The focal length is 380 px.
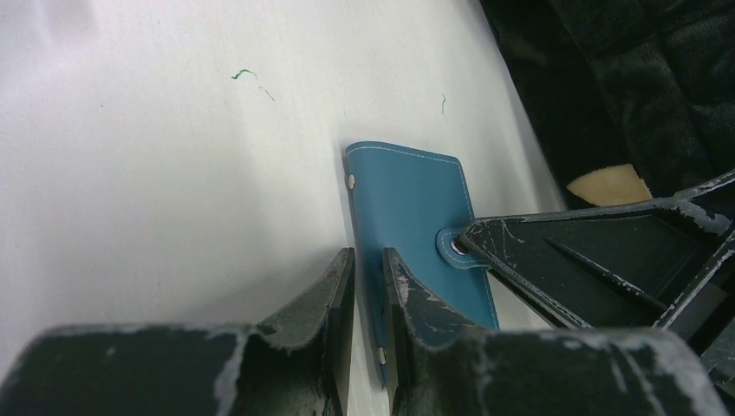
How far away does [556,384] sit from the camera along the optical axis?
1.18 inches

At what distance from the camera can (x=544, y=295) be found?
0.153 m

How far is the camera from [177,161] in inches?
4.81

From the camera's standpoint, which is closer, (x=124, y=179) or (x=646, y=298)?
(x=124, y=179)

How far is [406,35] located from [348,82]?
0.074 m

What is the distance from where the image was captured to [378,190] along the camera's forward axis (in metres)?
0.161

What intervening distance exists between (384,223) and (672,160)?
21.3cm

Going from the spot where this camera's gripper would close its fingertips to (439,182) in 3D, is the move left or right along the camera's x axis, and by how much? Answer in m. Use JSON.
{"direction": "right", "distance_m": 0.035}

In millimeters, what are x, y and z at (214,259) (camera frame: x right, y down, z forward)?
(-52, 16, 121)

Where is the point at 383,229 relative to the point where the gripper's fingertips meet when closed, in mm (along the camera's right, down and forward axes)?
(6, -10, 7)

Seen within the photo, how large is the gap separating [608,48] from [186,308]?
30.6 centimetres

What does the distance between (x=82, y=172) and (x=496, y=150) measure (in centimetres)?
24.1

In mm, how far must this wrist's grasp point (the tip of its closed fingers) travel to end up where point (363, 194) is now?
26

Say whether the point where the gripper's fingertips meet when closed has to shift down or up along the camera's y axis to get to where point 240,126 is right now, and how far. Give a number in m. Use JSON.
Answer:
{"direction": "up", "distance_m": 0.050}

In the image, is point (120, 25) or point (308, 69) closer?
point (120, 25)

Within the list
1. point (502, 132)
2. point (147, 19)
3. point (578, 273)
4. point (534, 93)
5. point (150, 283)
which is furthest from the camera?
point (534, 93)

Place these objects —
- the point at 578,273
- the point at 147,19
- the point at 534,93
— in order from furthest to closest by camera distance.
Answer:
the point at 534,93, the point at 578,273, the point at 147,19

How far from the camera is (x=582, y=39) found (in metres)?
0.267

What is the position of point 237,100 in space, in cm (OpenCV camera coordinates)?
(-5.2, -4.2, 14.3)

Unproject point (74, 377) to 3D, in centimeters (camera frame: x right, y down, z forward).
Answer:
(-2.5, 1.4, 3.1)

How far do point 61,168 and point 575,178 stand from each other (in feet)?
1.062

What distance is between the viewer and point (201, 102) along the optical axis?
0.133 metres

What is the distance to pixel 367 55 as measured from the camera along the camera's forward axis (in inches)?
8.01

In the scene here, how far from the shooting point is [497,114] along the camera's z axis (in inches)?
11.39

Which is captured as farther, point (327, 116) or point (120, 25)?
point (327, 116)

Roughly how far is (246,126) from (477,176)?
0.507ft

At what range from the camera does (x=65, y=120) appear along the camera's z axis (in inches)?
4.13
